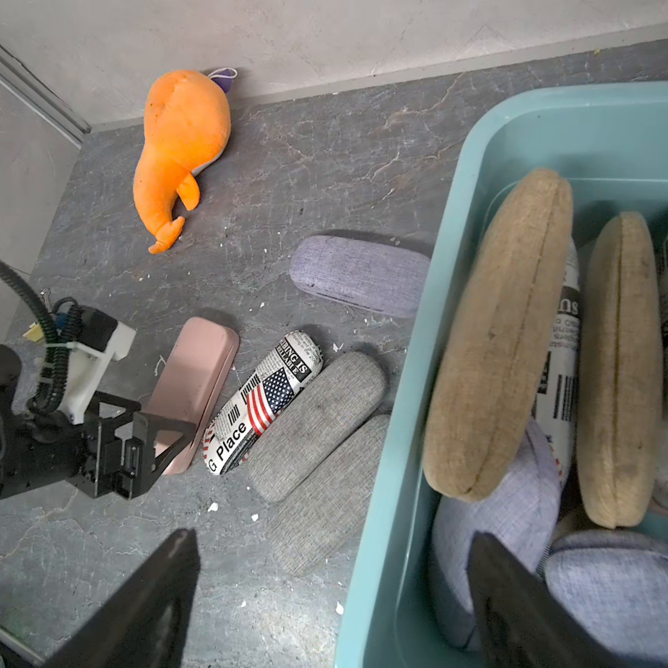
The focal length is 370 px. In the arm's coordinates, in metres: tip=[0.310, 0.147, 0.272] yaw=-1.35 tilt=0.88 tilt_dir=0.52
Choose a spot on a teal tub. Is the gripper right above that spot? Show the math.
Teal tub: at (644, 145)
Spot straight below the gripper: (406, 519)
Gap right in the picture ≈ 0.139 m
Gap up in the picture ≈ 0.178 m
Picture right, in the arm's axes = (cos(yaw), sin(yaw)) = (cos(-1.35), sin(-1.35)) = (0.219, -0.976)
Picture up, in the arm's axes = (-sin(yaw), cos(yaw)) = (0.976, 0.219)
Move = gap right × picture right + gap up × picture up = 0.139 × (0.219, -0.976) + 0.178 × (0.976, 0.219) = (0.204, -0.097) m
Goal = tip + move = (0.310, 0.147) + (0.204, -0.097) = (0.514, 0.050) m
Distance to move = √(0.204² + (-0.097)²) = 0.226 m
Lined up (within 0.02 m)? 0.226 ≥ 0.02, so no
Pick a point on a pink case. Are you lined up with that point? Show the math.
Pink case: at (184, 397)
Spot straight below the gripper: (406, 519)
Gap right in the picture ≈ -0.267 m
Gap up in the picture ≈ 0.099 m
Picture right, in the arm's axes = (cos(yaw), sin(yaw)) = (cos(-1.35), sin(-1.35)) = (0.219, -0.976)
Picture up, in the arm's axes = (-sin(yaw), cos(yaw)) = (0.976, 0.219)
Move = gap right × picture right + gap up × picture up = -0.267 × (0.219, -0.976) + 0.099 × (0.976, 0.219) = (0.038, 0.282) m
Goal = tip + move = (0.310, 0.147) + (0.038, 0.282) = (0.348, 0.429) m
Distance to move = √(0.038² + 0.282²) = 0.285 m
Lined up (within 0.02 m)? 0.285 ≥ 0.02, so no
